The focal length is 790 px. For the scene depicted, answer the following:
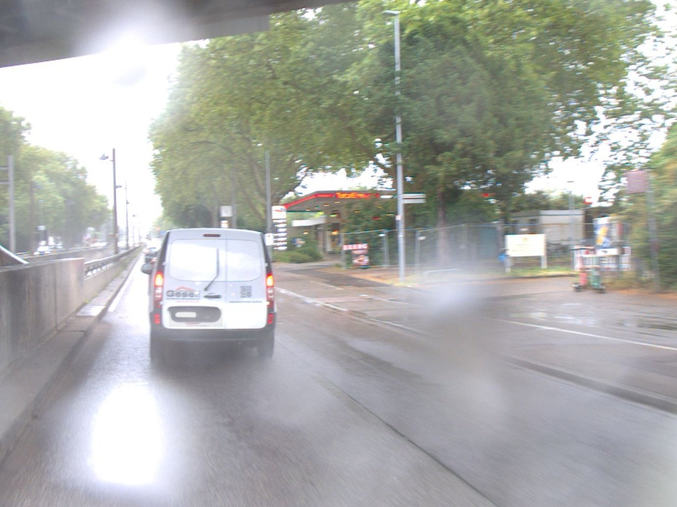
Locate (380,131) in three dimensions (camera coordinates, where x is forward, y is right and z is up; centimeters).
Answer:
(3547, 184, 519)

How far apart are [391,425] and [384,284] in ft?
80.7

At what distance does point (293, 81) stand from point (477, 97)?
47.1 feet

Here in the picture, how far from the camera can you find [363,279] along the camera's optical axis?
35400mm

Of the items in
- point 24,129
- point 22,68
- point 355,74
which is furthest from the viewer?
point 24,129

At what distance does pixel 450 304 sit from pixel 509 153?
11586 mm

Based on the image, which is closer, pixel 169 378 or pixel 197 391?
pixel 197 391

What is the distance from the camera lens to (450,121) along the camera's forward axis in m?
30.0

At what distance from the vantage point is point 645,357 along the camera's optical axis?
10.3 meters

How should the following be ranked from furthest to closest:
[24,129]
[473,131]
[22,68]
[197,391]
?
[24,129] → [473,131] → [22,68] → [197,391]

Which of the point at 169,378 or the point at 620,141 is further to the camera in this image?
the point at 620,141

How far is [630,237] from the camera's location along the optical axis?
2154 centimetres

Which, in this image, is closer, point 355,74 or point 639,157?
point 355,74

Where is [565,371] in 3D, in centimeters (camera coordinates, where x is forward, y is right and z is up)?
(998, 282, -140)

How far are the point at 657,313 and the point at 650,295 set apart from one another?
14.1 ft

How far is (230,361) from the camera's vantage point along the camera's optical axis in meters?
10.8

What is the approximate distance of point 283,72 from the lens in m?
40.7

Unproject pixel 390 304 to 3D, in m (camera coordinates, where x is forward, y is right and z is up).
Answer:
(22.35, 1.46, -1.36)

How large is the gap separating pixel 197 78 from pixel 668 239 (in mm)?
26691

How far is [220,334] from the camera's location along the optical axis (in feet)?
33.6

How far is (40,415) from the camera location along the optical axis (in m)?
7.13

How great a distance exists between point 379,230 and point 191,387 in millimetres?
34036

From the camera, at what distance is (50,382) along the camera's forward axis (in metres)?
8.40
